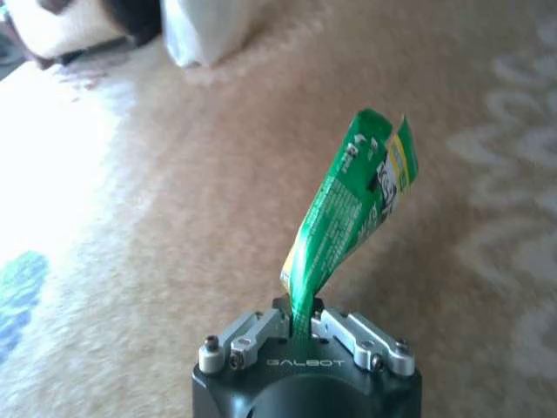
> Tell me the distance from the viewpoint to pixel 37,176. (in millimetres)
677 mm
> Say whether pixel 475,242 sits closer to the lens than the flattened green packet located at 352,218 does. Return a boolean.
False
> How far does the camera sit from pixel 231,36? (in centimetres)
58.4 cm
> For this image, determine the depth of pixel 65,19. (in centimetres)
105.3 cm
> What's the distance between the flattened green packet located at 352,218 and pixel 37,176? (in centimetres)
81.0 cm
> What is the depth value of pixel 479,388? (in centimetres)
16.3 cm
